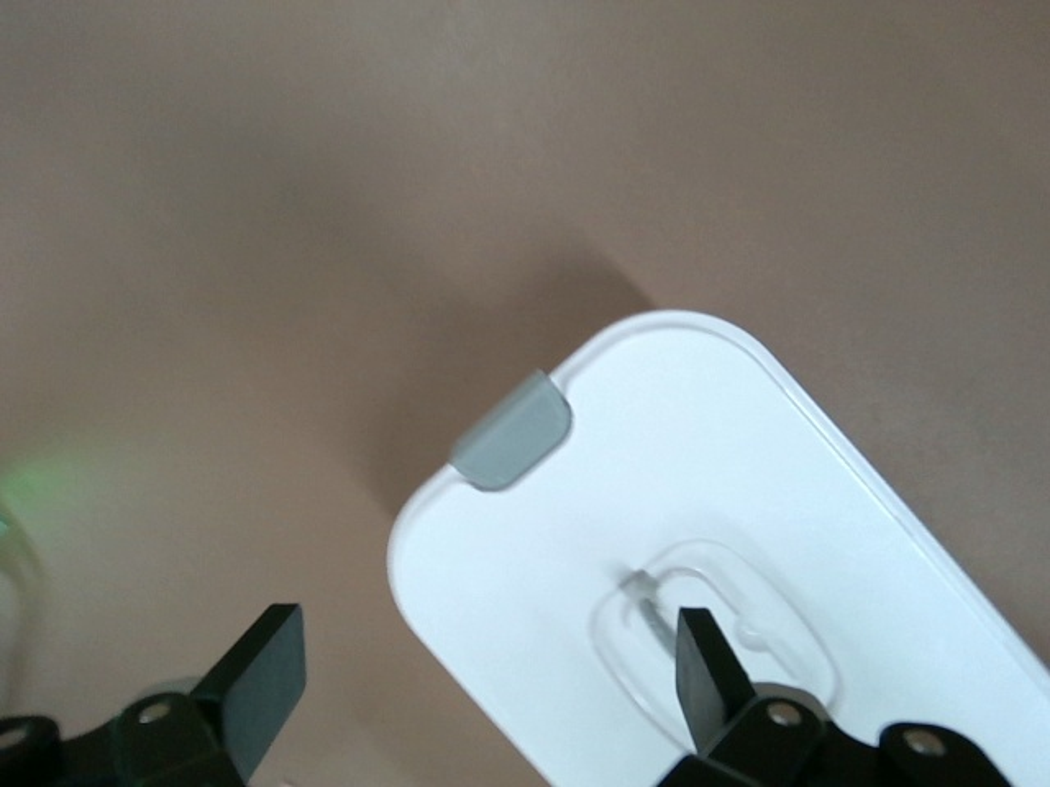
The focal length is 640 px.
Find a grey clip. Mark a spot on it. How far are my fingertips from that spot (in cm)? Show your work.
Where the fingertips would meet: at (490, 640), depth ~ 16.4 cm
Grey clip: at (515, 432), depth ~ 31.1 cm
Ahead = object depth - fingertip depth = 31.1 - 16.4 = 14.7 cm
Right of the fingertips ~ 0.3 cm
Down from the fingertips ~ -4.7 cm
Straight-line distance = sqrt(ahead**2 + right**2 + down**2) = sqrt(14.7**2 + 0.3**2 + (-4.7)**2) = 15.4 cm
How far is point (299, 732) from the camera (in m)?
0.54
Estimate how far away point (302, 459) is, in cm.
50.0
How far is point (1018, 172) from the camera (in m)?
0.40
